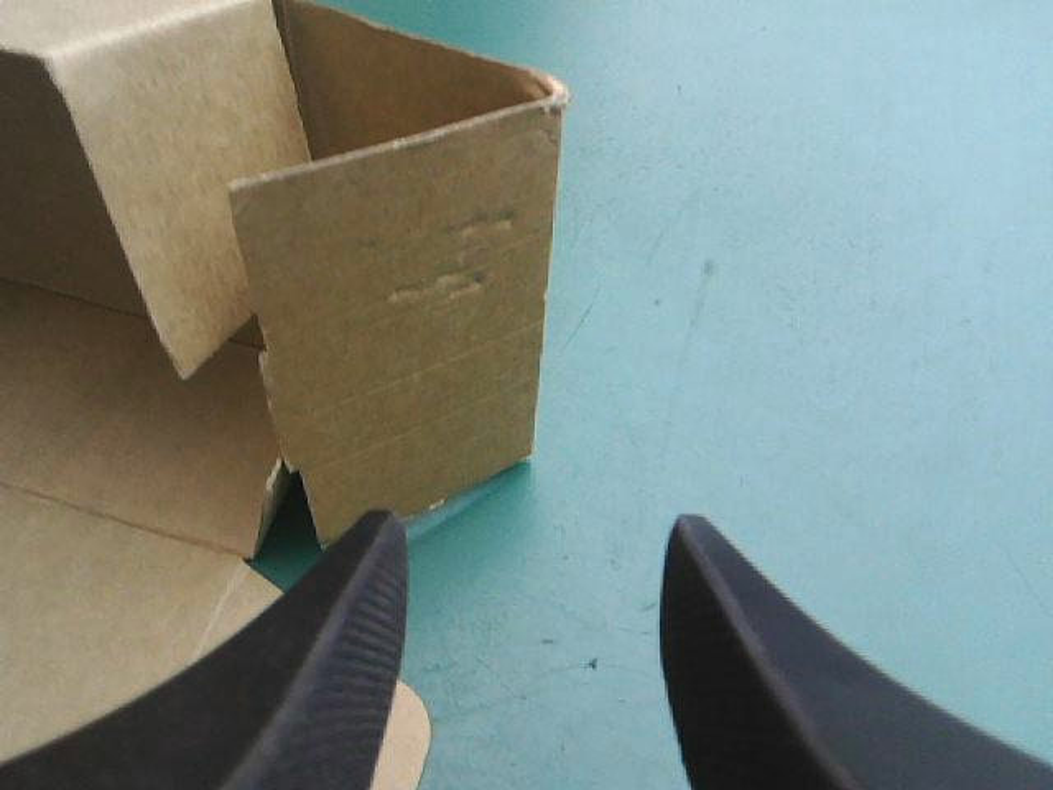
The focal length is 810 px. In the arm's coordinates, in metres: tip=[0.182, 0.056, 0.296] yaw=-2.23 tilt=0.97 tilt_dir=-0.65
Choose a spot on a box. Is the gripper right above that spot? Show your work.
Box: pixel (275, 231)
Where the gripper would land: (526, 784)
Offset right in the image ≈ -0.068 m
Offset up in the image ≈ 0.106 m
Image right, in the arm's axes = (cos(yaw), sin(yaw)) = (cos(-2.23), sin(-2.23)) = (-0.612, -0.790)
Image up, in the arm's axes = (-sin(yaw), cos(yaw)) = (0.790, -0.612)
Move = offset right × image right + offset up × image up = -0.068 × (-0.612, -0.790) + 0.106 × (0.790, -0.612) = (0.125, -0.011) m
Goal = tip + move = (0.182, 0.056) + (0.125, -0.011) = (0.307, 0.045) m
Length of the move = √(0.125² + (-0.011)²) = 0.125 m
Lined up (within 0.02 m)? 0.125 ≥ 0.02, so no
